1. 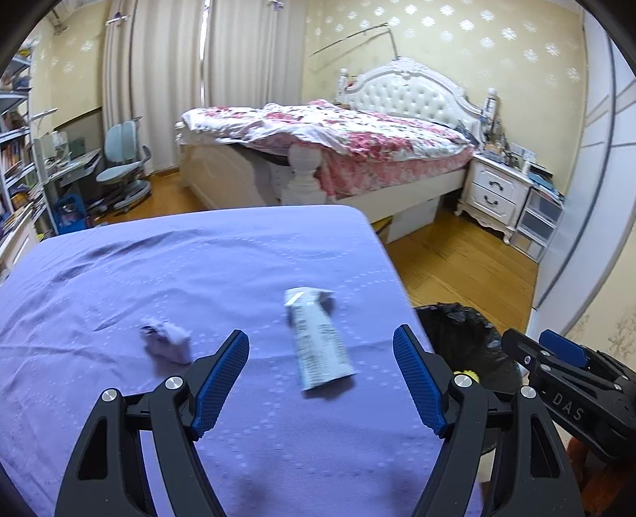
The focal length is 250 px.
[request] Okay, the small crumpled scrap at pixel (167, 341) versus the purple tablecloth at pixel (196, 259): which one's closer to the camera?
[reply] the small crumpled scrap
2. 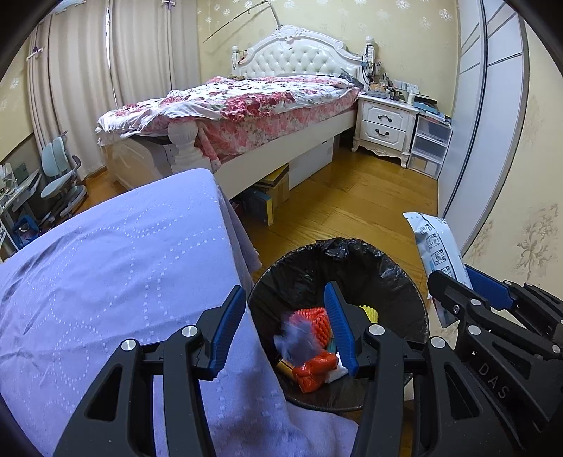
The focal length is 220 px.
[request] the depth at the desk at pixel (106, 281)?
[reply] 0.160 m
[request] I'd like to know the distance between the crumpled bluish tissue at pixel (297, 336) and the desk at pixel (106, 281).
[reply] 0.260 m
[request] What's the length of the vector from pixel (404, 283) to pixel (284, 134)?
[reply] 0.880 m
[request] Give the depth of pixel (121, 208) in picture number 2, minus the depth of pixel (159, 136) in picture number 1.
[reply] -1.773 m
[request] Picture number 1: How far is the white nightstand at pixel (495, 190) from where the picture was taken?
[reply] 1.460 m
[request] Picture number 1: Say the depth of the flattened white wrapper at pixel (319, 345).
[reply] 0.166 m
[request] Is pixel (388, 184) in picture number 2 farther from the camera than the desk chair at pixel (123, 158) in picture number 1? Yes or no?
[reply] no
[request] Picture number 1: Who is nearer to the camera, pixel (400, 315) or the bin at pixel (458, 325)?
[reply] pixel (400, 315)
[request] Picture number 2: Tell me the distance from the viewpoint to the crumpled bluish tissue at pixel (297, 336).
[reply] 0.291 m
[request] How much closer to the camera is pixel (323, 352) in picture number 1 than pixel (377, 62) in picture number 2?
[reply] 1.234 m
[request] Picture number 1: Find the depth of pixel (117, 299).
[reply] 0.207 m
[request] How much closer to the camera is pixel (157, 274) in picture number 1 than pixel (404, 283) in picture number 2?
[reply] 0.055 m
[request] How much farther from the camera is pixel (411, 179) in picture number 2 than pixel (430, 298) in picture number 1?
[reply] 0.414 m
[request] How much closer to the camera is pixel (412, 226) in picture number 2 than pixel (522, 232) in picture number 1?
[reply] 1.274 m
